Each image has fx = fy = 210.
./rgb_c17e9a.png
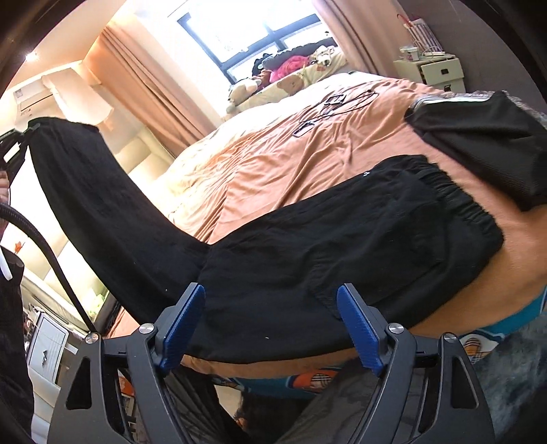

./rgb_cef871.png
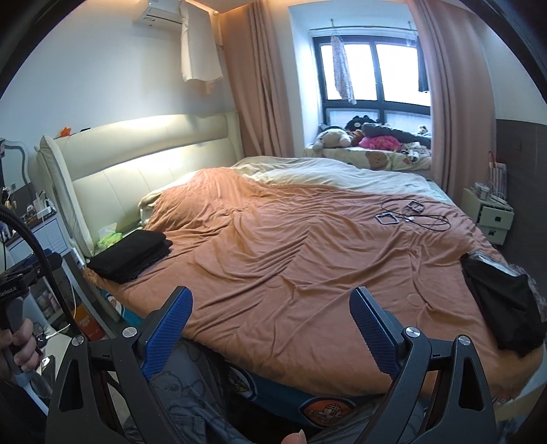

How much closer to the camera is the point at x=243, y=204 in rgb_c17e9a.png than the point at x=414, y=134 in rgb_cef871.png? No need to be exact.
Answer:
42 inches.
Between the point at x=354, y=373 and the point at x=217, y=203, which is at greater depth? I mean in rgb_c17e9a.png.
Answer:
The point at x=217, y=203.
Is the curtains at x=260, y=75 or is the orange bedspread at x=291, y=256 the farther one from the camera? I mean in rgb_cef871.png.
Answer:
The curtains.
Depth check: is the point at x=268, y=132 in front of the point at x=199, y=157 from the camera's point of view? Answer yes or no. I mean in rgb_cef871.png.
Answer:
No.
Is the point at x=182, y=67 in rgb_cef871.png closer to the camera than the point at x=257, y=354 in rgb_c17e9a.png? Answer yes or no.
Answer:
No.
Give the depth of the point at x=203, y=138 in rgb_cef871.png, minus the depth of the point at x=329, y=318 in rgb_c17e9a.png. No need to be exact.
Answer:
54 inches.
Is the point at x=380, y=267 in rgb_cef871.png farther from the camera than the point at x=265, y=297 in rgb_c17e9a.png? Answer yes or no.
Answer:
Yes.
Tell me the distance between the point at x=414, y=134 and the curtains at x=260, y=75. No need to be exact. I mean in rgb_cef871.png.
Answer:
~60 inches.
